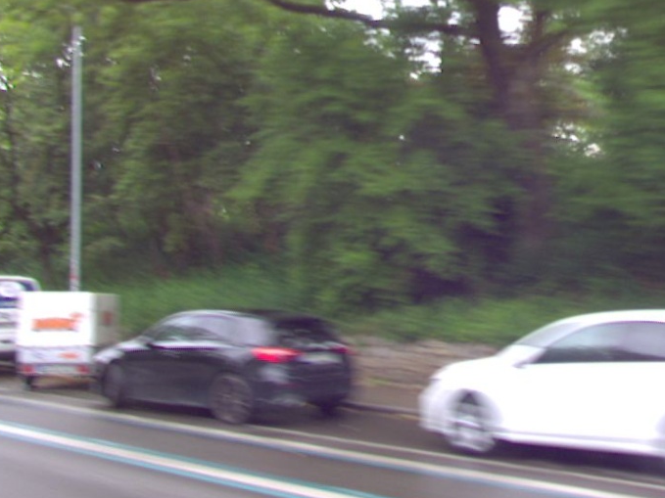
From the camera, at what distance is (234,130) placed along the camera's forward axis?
25.0 metres

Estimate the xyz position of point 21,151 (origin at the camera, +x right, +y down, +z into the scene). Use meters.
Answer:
(-8.46, -2.62, 28.92)

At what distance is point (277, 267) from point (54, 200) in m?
7.73

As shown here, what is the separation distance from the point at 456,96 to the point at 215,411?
739 centimetres

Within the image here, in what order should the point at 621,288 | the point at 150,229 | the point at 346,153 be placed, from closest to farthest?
the point at 621,288 → the point at 346,153 → the point at 150,229

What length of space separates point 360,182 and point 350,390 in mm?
4591

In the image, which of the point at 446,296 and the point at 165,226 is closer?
the point at 446,296

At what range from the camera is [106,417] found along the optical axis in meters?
14.1

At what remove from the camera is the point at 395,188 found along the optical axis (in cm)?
1634

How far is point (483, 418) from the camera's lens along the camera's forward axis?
9632 millimetres

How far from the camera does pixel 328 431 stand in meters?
12.3

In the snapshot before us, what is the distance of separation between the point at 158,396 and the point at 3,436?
7.58 ft

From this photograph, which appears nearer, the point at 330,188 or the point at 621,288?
the point at 621,288

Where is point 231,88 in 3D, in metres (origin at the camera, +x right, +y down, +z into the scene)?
(-2.28, -3.70, 23.93)

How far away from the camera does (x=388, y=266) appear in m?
17.3

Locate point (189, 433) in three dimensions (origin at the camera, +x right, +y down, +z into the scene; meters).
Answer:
(-1.68, 2.17, 12.18)

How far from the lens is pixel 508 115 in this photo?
60.2 feet

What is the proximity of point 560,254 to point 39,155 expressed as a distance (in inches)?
604

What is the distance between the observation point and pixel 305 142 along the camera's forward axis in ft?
59.3

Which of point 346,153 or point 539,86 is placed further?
point 539,86

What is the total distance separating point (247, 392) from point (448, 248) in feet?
18.3

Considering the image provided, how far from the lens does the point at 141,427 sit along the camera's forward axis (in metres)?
13.0

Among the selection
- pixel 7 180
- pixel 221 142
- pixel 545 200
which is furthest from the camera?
pixel 7 180
